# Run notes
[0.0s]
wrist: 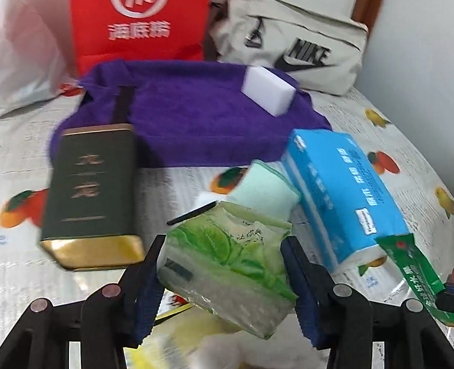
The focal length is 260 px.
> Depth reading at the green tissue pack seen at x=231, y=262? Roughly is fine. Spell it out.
Ninety-two millimetres.
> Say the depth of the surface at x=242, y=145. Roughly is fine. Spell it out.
Two hundred eighty-eight millimetres.
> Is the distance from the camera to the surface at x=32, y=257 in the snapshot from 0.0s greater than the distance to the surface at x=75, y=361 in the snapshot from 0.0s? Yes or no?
Yes.
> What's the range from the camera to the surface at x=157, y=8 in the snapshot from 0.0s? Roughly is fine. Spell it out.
Three hundred eighteen millimetres.
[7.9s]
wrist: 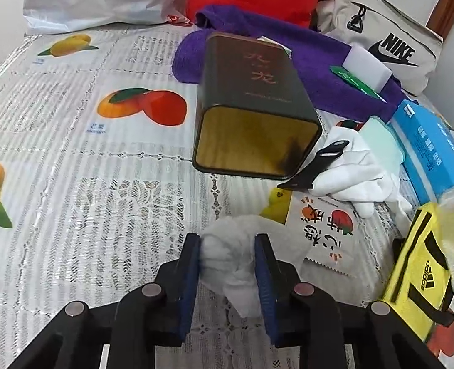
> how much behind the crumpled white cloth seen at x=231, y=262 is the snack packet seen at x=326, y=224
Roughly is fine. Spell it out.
Fifty-five millimetres.
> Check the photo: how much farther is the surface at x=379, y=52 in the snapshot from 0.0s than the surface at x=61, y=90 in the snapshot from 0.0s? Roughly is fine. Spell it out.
Two hundred thirty-four millimetres.
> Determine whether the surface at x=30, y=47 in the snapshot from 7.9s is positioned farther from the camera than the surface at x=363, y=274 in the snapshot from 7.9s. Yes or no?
Yes.
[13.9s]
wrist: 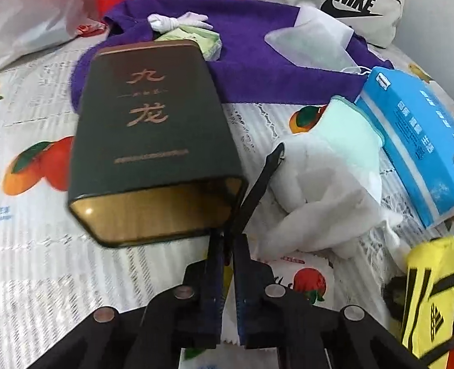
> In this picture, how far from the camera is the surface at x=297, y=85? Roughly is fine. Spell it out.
Two hundred sixteen millimetres.
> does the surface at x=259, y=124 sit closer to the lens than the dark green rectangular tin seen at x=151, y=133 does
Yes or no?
No.
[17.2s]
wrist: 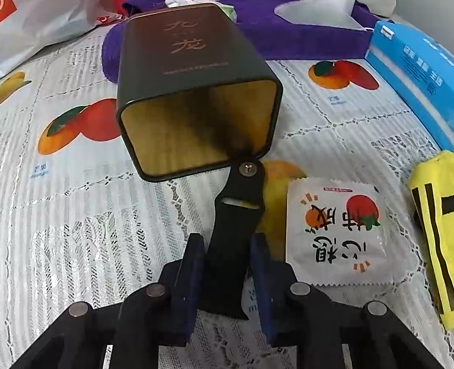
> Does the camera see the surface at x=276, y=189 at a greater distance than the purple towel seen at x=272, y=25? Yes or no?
No.
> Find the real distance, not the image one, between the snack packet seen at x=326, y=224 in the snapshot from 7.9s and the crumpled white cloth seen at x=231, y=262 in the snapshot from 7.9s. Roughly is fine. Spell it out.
Ninety millimetres.
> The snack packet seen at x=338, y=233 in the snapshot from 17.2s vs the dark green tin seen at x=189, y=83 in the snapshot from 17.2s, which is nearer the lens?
The dark green tin.
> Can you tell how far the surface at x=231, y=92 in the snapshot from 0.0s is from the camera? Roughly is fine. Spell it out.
Four hundred ten millimetres.
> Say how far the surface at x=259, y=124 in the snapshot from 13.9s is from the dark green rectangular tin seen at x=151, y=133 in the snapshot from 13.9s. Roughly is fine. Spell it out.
One hundred twenty-two millimetres.
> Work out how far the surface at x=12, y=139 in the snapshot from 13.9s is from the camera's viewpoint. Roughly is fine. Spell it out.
One hundred sixty-six millimetres.
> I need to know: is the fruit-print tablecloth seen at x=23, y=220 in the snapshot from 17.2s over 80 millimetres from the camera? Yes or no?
Yes.
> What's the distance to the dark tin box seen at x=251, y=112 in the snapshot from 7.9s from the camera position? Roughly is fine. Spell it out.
One hundred forty-six millimetres.
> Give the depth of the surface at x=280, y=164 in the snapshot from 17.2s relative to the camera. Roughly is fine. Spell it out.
One hundred sixty millimetres.
